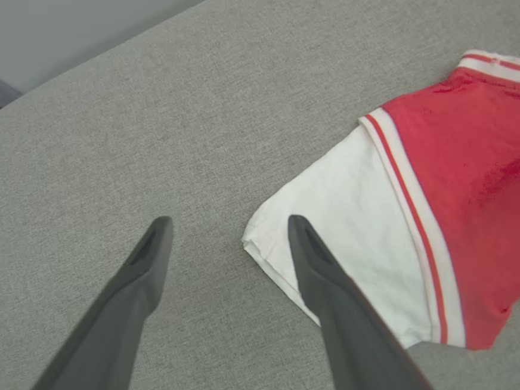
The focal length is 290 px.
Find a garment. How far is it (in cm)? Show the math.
Pixel: (485, 141)
Endpoints: (422, 89), (422, 340)
Size in the image = 340 - 89 = 251 px
Physical size ~ 16.9 cm
Depth = focal length * physical size / size in the image = 290 * 16.9 / 251 = 19.5 cm
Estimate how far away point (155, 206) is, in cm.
22.3
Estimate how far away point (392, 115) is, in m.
0.197
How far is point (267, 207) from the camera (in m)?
0.205
